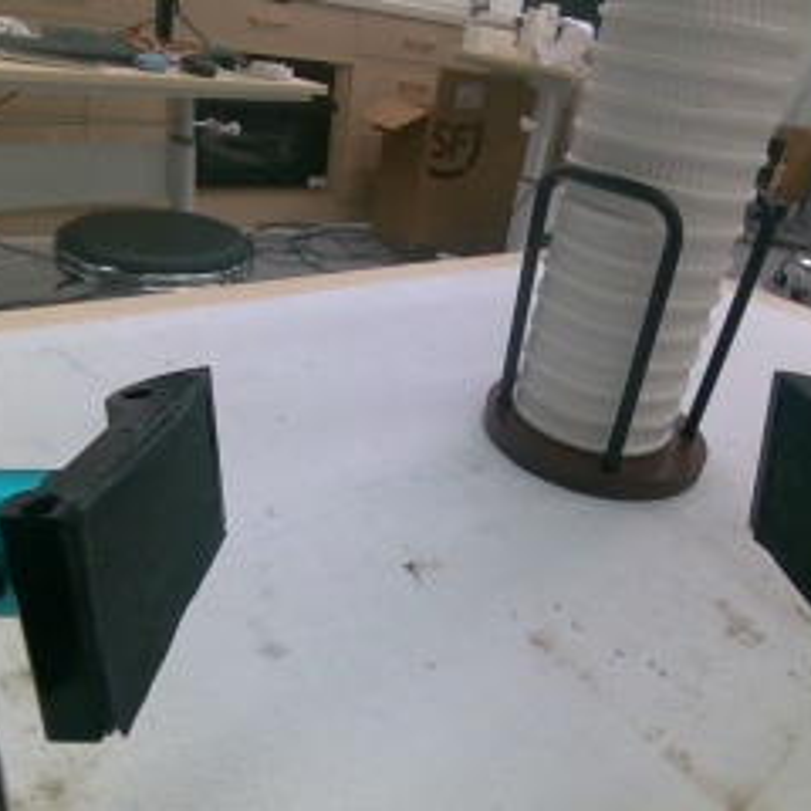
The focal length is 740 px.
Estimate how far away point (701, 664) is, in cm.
23.7
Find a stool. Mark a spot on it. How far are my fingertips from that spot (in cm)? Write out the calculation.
Where the fingertips would meet: at (490, 446), depth ~ 11.2 cm
Stool: at (130, 248), depth ~ 112.9 cm
Ahead = object depth - fingertip depth = 112.9 - 11.2 = 101.7 cm
Right of the fingertips ~ -45.9 cm
Down from the fingertips ~ -24.5 cm
Straight-line distance = sqrt(ahead**2 + right**2 + down**2) = sqrt(101.7**2 + (-45.9)**2 + (-24.5)**2) = 114.2 cm
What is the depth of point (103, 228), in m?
1.19
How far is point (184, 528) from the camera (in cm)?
9.0
